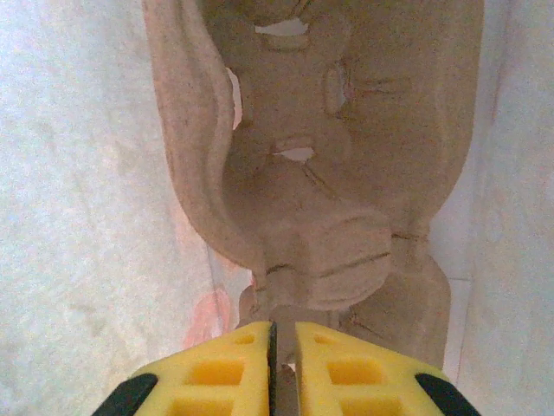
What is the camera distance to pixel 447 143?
111 millimetres

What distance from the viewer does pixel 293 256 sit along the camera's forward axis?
0.11 m

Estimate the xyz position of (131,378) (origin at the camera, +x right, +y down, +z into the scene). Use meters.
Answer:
(-0.027, 0.031, 0.062)

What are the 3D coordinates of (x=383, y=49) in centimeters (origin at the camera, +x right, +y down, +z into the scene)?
(3.6, -5.5, 11.4)

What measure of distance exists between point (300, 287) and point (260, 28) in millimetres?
99

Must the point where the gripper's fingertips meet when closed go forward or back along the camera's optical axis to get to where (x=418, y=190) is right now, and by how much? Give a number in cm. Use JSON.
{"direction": "forward", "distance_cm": 2.4}

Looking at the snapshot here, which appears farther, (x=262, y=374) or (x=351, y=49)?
(x=351, y=49)

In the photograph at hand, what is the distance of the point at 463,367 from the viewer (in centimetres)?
18.0

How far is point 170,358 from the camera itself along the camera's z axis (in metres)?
0.07

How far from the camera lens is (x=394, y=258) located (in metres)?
0.13

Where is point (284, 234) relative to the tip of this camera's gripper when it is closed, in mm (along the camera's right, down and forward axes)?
(1, -27, 15)

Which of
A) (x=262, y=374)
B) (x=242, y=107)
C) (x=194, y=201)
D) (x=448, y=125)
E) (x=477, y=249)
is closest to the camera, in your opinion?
(x=262, y=374)

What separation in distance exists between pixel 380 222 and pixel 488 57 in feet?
0.26

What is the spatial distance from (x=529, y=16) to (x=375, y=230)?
9.7cm

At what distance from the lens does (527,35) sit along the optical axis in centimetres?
12.4

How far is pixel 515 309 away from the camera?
16.3 cm

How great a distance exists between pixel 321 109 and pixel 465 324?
0.13 m

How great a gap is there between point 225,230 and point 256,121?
5.7 centimetres

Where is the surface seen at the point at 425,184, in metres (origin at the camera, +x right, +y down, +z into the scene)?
(0.050, -0.009, 0.115)

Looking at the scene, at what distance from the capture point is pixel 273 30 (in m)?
0.13

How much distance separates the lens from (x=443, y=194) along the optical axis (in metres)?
0.12

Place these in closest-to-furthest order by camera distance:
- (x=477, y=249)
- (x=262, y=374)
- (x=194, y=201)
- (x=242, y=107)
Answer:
(x=262, y=374), (x=194, y=201), (x=242, y=107), (x=477, y=249)

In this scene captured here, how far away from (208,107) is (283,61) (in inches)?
2.43

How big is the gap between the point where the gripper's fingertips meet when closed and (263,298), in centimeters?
2.2

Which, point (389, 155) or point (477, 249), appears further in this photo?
point (477, 249)

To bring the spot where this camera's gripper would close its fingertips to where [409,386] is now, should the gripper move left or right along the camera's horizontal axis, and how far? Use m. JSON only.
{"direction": "right", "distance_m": 0.021}

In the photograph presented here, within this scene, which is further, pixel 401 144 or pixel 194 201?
pixel 401 144
